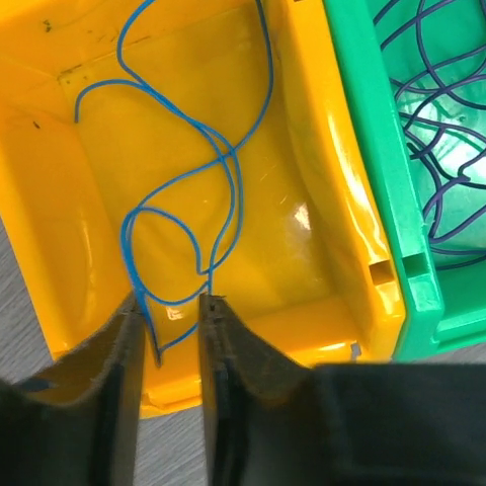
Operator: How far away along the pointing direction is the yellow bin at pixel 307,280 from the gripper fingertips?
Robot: ~1.7 inches
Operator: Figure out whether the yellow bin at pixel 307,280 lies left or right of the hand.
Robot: right
